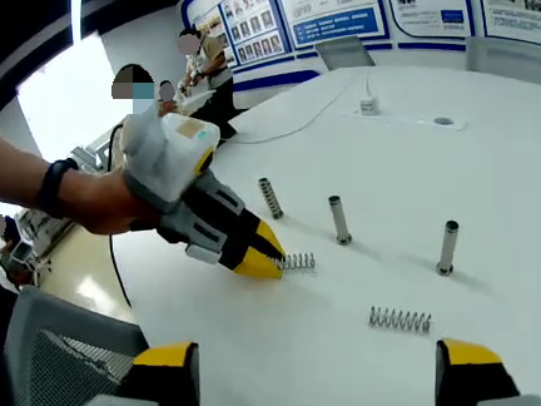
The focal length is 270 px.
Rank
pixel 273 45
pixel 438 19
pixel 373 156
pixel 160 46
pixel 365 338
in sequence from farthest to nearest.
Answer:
pixel 160 46 > pixel 273 45 > pixel 438 19 > pixel 373 156 > pixel 365 338

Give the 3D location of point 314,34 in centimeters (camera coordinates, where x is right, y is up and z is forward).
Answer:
(38.0, 177.7, 233.5)

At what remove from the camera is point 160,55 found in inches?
149.34

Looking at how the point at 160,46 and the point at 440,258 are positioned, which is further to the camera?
the point at 160,46

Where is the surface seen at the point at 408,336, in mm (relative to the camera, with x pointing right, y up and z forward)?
(106, -106, 167)

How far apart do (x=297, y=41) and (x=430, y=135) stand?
274.5cm

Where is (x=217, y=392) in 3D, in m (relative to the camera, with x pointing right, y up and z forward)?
(-0.055, -0.164, 0.186)

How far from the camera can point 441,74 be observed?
702 millimetres

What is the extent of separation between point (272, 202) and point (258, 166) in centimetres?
18.6

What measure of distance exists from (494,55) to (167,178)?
1.089 m

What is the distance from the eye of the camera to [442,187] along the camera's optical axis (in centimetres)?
28.4

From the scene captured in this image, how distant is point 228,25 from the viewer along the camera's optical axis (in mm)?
3115

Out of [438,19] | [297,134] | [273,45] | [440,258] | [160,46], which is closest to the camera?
[440,258]

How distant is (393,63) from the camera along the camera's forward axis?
1929 millimetres

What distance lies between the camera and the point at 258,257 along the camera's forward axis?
0.252m

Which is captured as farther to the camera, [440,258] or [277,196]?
[277,196]

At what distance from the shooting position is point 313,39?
2.389 m

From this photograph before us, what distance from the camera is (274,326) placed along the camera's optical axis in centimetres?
22.4

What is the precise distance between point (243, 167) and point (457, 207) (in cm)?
39.6

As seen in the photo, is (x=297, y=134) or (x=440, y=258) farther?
(x=297, y=134)

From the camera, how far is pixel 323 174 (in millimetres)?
402

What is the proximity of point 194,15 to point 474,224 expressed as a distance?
481.0 cm

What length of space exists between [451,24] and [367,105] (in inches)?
70.50
